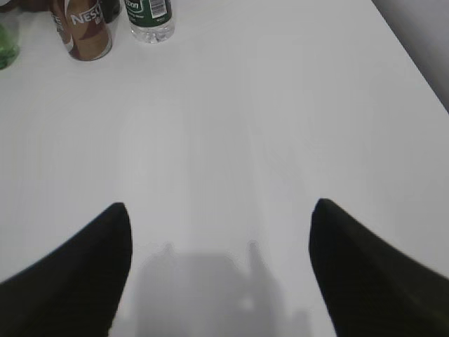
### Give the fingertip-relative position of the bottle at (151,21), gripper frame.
Left by 6.2 cm, up by 5.3 cm, forward by 25.3 cm

